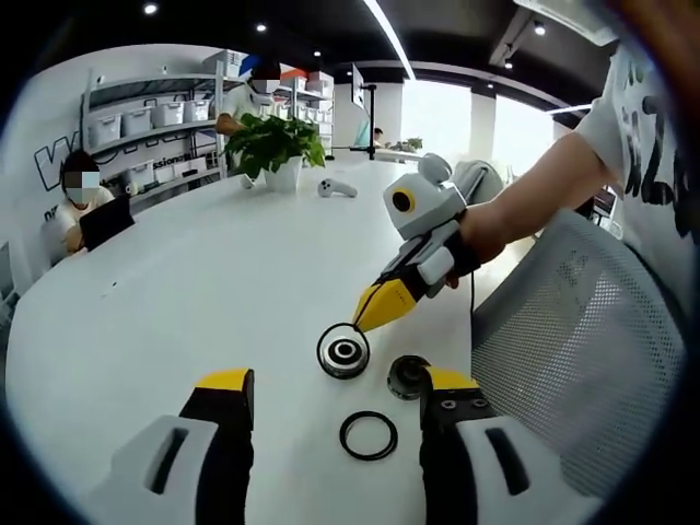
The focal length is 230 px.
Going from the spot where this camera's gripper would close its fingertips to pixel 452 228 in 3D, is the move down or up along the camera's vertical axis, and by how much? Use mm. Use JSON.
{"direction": "up", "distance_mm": 95}

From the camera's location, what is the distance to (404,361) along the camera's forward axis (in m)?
0.20

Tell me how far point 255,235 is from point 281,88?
3295mm

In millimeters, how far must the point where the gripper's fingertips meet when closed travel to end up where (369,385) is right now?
97

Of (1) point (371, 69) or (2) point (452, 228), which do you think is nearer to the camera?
(2) point (452, 228)

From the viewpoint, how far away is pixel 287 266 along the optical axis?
36.7 cm

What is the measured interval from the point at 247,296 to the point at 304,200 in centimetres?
45.7

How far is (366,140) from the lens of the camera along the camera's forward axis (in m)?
1.85

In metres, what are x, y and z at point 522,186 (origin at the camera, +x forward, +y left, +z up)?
(0.213, -0.217, 0.099)

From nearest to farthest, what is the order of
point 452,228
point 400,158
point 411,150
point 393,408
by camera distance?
point 393,408
point 452,228
point 400,158
point 411,150

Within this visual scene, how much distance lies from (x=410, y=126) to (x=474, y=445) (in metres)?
5.38

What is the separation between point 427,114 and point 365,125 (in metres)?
3.40

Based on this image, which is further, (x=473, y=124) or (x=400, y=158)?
(x=473, y=124)

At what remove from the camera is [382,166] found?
1423 millimetres

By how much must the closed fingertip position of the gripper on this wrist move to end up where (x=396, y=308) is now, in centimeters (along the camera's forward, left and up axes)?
(6.5, -3.6, 2.5)

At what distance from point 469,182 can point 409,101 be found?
4778 mm

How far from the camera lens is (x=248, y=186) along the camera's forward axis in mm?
870

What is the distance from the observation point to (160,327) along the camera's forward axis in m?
0.23

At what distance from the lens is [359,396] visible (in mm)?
186

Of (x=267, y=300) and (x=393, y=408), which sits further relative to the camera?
(x=267, y=300)

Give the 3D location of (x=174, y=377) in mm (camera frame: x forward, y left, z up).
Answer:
(174, 184, -119)

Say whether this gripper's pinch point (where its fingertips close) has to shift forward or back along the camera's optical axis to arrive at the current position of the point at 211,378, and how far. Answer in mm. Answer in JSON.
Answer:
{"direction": "back", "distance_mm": 29}

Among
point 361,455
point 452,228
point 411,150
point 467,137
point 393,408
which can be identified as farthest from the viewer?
point 467,137

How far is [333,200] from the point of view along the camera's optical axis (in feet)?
2.27

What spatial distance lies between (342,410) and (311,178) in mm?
982

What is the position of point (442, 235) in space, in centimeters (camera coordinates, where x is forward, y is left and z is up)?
(19.9, -8.8, 2.9)

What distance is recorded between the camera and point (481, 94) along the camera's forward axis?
3.36 m
